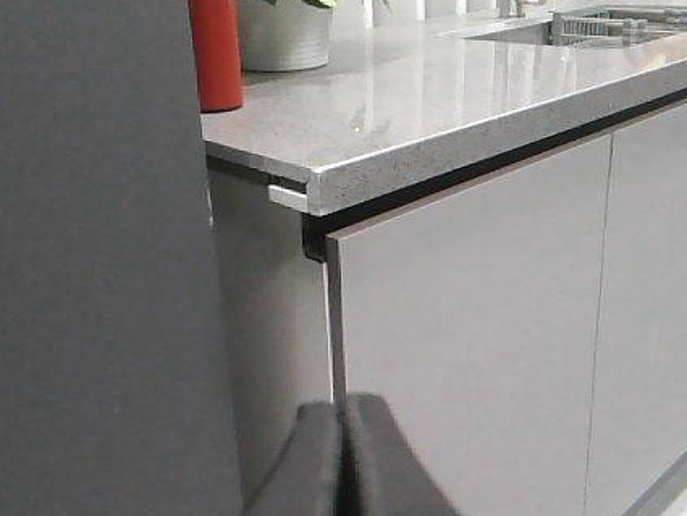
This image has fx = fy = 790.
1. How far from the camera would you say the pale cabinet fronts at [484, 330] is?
approx. 36.9 in
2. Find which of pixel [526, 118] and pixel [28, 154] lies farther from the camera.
pixel [526, 118]
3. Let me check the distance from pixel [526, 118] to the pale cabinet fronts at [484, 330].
approx. 9.9 in
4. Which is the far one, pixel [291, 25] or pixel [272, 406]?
pixel [291, 25]
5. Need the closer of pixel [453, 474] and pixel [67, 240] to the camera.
pixel [67, 240]
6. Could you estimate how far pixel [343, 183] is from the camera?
approx. 27.7 in
